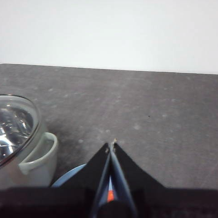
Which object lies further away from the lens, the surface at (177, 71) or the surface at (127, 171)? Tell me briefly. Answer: The surface at (177, 71) is further.
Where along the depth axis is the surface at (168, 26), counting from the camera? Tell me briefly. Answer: 68.1 centimetres from the camera.
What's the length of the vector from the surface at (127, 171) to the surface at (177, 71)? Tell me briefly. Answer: Estimated: 73.0 centimetres.
